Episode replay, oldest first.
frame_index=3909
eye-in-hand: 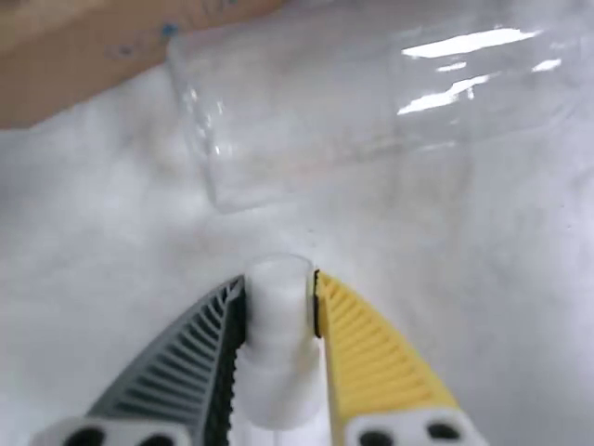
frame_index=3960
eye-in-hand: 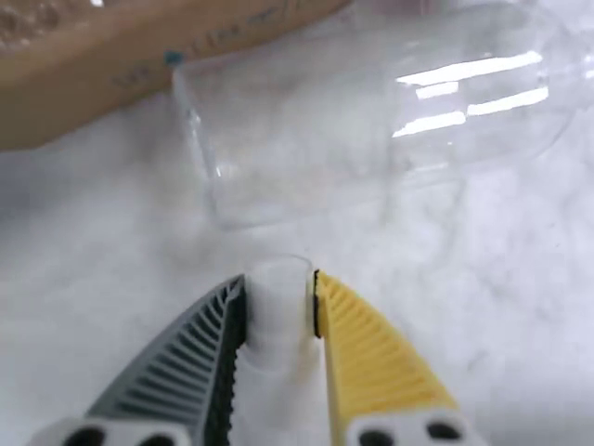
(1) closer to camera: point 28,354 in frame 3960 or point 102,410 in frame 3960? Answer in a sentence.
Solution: It looks like point 102,410 in frame 3960 is nearer.
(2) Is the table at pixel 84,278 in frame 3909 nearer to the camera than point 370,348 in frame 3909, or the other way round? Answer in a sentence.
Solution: Point 370,348 in frame 3909 is nearer.
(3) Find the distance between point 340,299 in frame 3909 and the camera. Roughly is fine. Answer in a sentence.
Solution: Point 340,299 in frame 3909 sits about 12 cm away.
